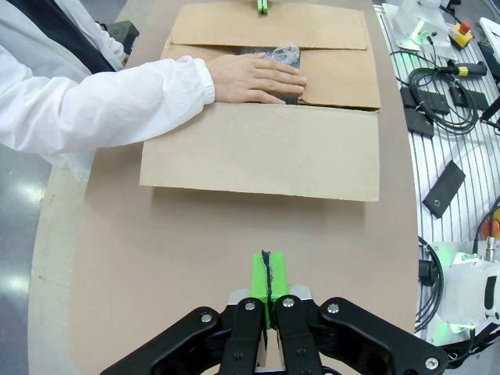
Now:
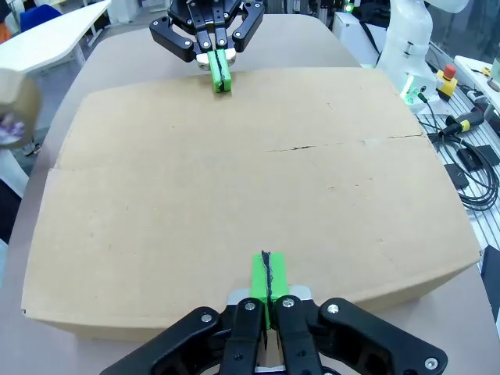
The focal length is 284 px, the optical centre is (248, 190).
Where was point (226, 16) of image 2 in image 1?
out of view
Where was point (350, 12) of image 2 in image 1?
out of view
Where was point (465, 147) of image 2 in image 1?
[457, 86]
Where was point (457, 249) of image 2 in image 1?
[362, 103]
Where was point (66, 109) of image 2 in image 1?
[156, 10]
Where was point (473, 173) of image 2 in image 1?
[457, 107]
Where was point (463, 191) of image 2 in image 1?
[443, 115]
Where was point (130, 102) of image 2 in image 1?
[210, 12]
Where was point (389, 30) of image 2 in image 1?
out of view
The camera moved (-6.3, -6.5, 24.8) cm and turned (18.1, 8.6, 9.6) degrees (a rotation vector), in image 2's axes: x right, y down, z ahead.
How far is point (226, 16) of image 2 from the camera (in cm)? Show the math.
Same point in image 1: out of view, so can't triangulate
Depth by eye ≈ 24.8 cm
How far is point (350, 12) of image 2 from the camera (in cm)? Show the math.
Same point in image 1: out of view, so can't triangulate
Depth by eye ≈ 172.6 cm
